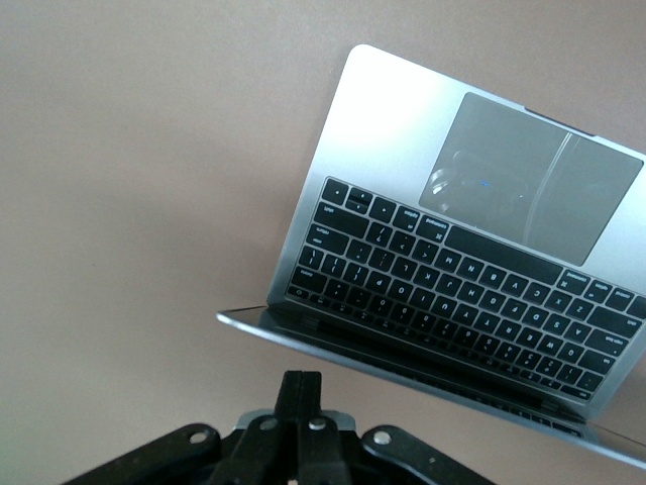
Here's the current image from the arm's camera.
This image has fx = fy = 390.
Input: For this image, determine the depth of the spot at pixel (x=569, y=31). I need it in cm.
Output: 25.5 centimetres
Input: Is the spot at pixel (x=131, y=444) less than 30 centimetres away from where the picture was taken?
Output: no
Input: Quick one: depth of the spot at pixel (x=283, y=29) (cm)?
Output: 26.8 centimetres
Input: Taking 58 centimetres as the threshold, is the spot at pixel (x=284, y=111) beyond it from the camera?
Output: no
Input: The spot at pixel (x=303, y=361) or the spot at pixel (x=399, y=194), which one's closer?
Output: the spot at pixel (x=399, y=194)
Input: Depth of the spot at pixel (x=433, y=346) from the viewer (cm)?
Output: 32.5 centimetres
